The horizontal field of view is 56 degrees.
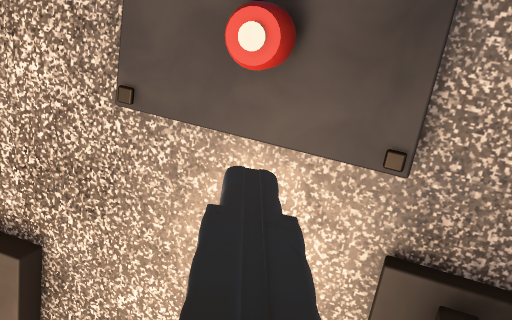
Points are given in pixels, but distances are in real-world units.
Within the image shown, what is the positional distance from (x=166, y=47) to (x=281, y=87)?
80mm

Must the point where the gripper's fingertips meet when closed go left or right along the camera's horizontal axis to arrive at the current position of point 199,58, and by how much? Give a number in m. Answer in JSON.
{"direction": "left", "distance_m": 0.032}

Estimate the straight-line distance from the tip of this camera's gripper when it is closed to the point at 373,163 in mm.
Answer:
108

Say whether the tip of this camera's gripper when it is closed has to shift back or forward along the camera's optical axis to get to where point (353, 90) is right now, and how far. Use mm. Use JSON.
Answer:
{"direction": "forward", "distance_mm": 72}

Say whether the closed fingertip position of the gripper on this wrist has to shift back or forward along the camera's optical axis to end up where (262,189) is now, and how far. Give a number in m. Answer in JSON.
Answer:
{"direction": "back", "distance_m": 0.027}

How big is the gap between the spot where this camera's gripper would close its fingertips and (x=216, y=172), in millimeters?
143

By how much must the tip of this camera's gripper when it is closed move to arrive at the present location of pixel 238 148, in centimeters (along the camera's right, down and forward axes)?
(-0.9, -2.3, 13.1)

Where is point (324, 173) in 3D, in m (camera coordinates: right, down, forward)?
(0.046, 0.009, 0.323)

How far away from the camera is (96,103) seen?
36.7 centimetres

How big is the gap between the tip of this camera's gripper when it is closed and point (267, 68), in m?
0.095

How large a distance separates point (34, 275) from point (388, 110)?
0.328 meters

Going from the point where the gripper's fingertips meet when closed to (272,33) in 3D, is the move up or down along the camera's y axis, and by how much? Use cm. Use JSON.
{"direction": "up", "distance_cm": 8.3}

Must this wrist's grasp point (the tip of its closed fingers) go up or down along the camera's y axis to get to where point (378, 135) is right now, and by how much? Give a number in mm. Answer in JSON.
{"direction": "up", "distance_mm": 29}

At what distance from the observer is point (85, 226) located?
400mm

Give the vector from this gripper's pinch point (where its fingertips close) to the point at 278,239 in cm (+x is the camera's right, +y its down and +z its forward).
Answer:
(1.0, 0.9, -6.6)

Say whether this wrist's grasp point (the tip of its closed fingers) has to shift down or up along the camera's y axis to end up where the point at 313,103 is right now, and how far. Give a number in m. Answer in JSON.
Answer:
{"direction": "up", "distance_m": 0.048}

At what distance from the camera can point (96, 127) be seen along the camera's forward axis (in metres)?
0.373

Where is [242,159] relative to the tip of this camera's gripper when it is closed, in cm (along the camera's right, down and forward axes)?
(-0.6, -1.5, 13.2)

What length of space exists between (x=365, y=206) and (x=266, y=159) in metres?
0.073

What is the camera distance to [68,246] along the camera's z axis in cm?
41.1
